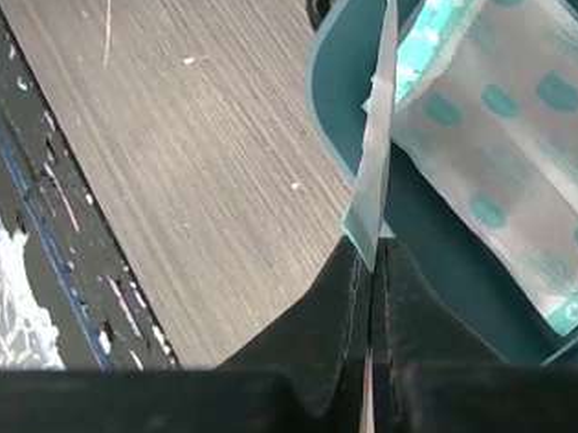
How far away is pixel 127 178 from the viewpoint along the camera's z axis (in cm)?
35.8

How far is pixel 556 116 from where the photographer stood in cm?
16.9

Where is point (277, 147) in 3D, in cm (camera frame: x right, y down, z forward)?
(-0.4, -2.6, 26.8)

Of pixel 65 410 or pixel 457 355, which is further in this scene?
pixel 457 355

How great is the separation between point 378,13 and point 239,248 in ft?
0.426

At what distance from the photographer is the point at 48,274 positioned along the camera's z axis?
0.439m

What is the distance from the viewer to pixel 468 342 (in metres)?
0.088

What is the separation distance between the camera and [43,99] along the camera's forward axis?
41.6 cm

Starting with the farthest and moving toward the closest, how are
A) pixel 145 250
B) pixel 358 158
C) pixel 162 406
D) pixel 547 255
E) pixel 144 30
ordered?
pixel 145 250 → pixel 144 30 → pixel 358 158 → pixel 547 255 → pixel 162 406

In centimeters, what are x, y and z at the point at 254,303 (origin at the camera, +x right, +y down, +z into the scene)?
(-1.3, 3.4, 29.6)

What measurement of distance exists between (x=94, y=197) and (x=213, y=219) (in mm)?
107

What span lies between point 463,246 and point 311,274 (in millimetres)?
80

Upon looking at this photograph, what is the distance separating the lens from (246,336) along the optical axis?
11.98 inches

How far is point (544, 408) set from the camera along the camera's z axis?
3.3 centimetres

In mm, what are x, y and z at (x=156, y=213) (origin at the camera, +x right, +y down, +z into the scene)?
(-60, -2, 343)

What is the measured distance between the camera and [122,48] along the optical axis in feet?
1.123

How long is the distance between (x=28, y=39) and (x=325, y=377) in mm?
390

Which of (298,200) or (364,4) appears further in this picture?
(298,200)

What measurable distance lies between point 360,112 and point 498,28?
5.1cm

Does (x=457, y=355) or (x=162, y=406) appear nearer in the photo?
(x=162, y=406)

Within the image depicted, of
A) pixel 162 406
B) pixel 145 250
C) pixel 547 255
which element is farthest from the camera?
pixel 145 250

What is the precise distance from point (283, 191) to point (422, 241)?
8.6 cm

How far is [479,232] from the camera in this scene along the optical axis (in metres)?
0.193
